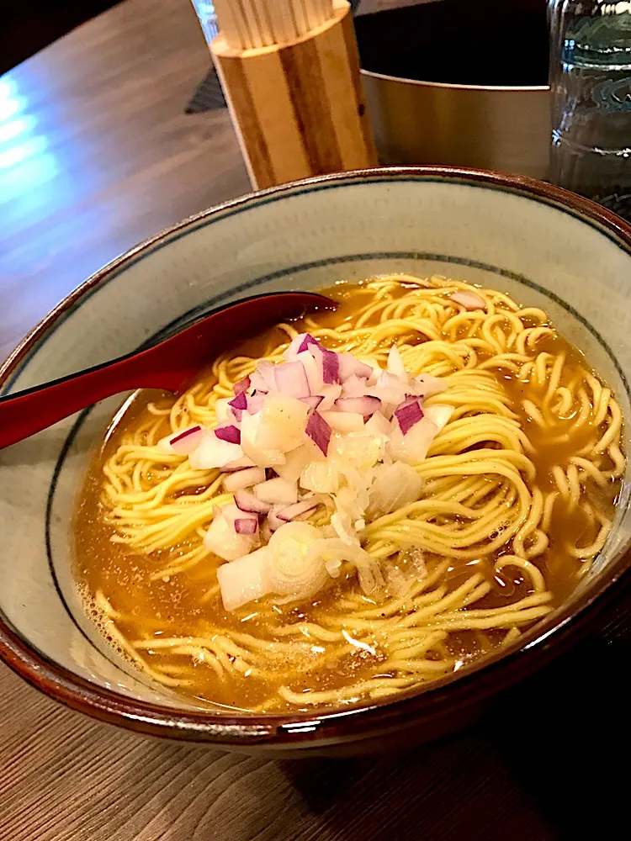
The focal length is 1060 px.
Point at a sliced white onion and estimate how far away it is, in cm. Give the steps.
Position in the image: (243, 579)
Edge pixels: (224, 606), (267, 547)
Size in pixels = sqrt((267 - 224)^2 + (606 - 547)^2) = 73 px
True size ≈ 1.9 cm
Depth = focal length * true size / size in pixels = 1060 * 1.9 / 73 = 27.6 cm
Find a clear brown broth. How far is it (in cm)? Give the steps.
Position in the image: (188, 589)
Edge pixels: (87, 597), (617, 492)
Size in pixels = sqrt((617 - 87)^2 + (597 - 492)^2) = 540 px
True size ≈ 14.5 cm
Depth = focal length * true size / size in pixels = 1060 * 14.5 / 540 = 28.5 cm
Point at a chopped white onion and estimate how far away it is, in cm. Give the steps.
Position in the image: (393, 489)
Edge pixels: (368, 514), (413, 468)
Size in pixels = sqrt((413 - 368)^2 + (514 - 468)^2) = 64 px
True size ≈ 1.7 cm
Depth = focal length * true size / size in pixels = 1060 * 1.7 / 64 = 28.2 cm
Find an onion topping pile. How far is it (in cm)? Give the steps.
Position in the image: (311, 467)
Edge pixels: (220, 588), (397, 351)
Size in pixels = sqrt((397 - 220)^2 + (588 - 351)^2) = 296 px
True size ≈ 8.0 cm
Depth = focal length * true size / size in pixels = 1060 * 8.0 / 296 = 28.6 cm
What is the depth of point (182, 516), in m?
0.303
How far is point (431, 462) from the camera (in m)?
0.291
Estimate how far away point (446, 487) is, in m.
0.290
